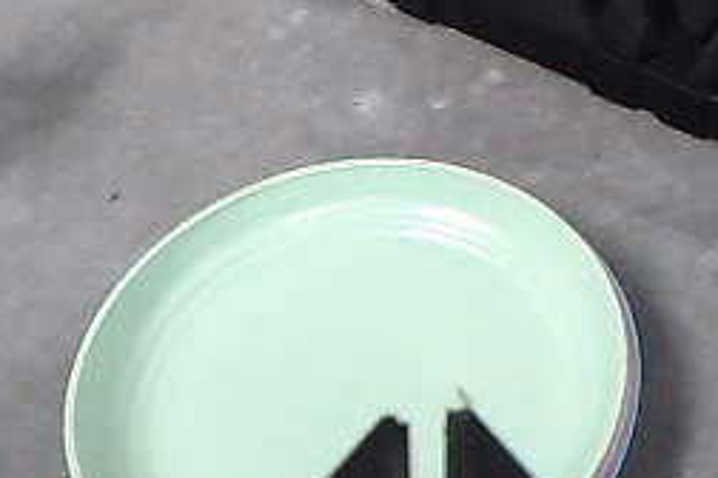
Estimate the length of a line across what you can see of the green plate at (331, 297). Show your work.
Actual size ≈ 21.1 cm
Edge pixels: (75, 367), (634, 416)
Size in pixels = √((634 - 75)² + (416 - 367)²) = 561 px
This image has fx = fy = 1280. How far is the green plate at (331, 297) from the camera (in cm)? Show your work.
Distance from the camera = focal length × actual size / size in pixels = 1280 × 21.1 / 561 = 48.1 cm
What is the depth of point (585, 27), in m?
0.58
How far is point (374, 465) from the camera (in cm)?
11.0
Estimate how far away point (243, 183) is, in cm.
59.4
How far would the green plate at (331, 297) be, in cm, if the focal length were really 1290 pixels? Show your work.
Distance from the camera = focal length × actual size / size in pixels = 1290 × 21.1 / 561 = 48.5 cm
